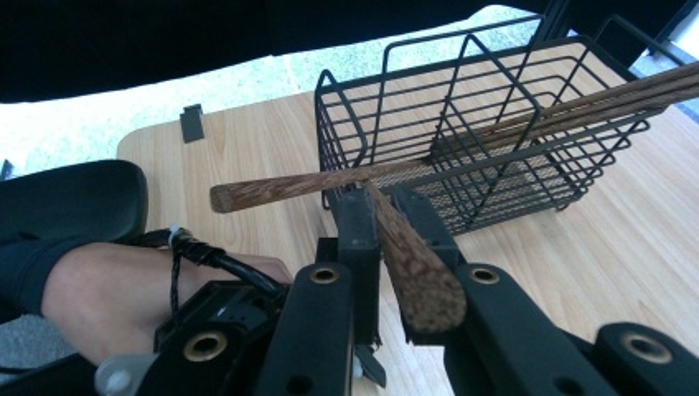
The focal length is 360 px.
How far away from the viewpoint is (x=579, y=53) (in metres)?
0.470

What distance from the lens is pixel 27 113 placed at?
130.4 centimetres

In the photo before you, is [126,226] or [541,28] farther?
[541,28]

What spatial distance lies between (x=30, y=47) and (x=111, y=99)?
0.455 metres

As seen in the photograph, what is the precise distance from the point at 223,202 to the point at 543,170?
12.97 inches

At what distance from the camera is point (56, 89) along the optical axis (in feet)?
3.285

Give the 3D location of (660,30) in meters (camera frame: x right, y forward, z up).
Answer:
(0.907, 1.038, 0.486)

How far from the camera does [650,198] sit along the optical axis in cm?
33.2

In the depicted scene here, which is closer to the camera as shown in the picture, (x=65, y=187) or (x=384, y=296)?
(x=384, y=296)

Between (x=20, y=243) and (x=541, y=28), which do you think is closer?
(x=20, y=243)

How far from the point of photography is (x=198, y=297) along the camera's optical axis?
17.1 cm

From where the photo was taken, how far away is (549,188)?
1.052 feet

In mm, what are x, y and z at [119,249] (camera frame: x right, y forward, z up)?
(-132, 205, -30)

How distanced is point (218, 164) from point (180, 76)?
36.19 inches

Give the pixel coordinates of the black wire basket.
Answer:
(462, 124)

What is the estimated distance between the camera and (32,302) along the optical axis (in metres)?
0.189

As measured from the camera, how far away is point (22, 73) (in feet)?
3.084

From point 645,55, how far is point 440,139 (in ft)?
5.873
